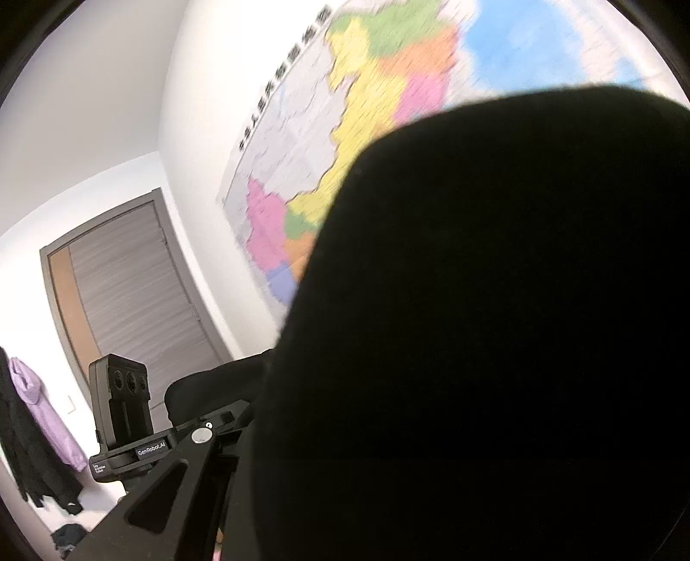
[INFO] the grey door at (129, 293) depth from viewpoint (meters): 1.2
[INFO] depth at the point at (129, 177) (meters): 1.4
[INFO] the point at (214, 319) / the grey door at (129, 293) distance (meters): 0.6
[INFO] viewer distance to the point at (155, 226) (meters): 1.4
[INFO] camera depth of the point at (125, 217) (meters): 1.3
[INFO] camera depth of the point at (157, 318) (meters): 1.3
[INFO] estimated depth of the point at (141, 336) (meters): 1.2
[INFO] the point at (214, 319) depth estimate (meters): 1.4
